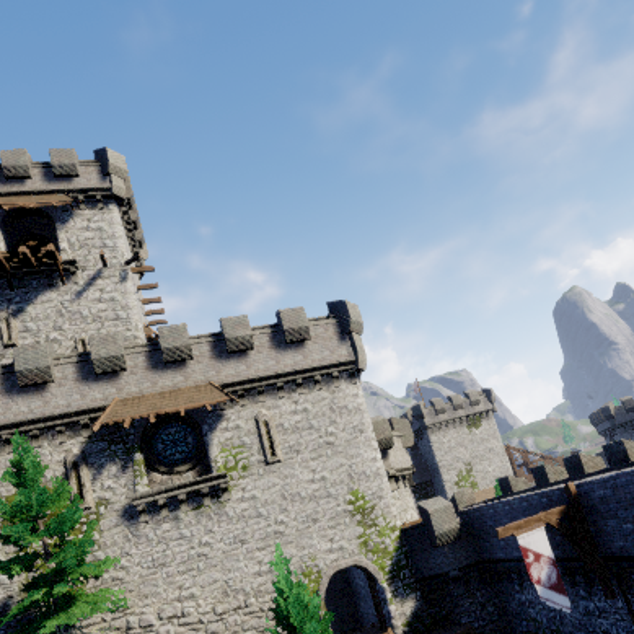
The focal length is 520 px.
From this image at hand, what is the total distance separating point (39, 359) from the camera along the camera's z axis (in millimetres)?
25722

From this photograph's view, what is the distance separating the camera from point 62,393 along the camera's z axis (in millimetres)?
25700

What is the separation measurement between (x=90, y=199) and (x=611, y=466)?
1348 inches

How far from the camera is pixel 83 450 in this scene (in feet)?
82.3

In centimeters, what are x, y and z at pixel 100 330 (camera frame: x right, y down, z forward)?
(-1246, 115, 3336)

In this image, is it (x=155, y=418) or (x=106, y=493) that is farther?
(x=155, y=418)

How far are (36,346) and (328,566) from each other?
16842 millimetres

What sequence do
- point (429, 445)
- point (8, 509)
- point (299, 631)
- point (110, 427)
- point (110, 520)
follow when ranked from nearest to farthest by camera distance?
point (299, 631) < point (8, 509) < point (110, 520) < point (110, 427) < point (429, 445)

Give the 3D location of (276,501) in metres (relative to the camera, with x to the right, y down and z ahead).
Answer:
(-1.91, 9.17, 25.16)

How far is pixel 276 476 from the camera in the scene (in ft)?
84.2

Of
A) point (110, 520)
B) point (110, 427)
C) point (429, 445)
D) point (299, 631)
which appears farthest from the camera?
point (429, 445)

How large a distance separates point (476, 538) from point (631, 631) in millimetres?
9361

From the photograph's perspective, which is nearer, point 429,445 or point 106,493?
point 106,493

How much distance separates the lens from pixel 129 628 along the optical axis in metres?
21.6

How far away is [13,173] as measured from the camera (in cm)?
3603

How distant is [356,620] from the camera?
98.2 ft

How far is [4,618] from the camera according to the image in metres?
19.6

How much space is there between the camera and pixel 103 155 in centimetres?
3771

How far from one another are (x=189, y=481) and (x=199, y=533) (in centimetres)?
245

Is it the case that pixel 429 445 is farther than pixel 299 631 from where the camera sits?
Yes

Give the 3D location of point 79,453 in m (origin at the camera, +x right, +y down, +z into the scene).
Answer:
(-10.53, 6.43, 24.87)

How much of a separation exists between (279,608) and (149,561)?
9.40 m

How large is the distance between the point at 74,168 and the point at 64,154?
108 cm
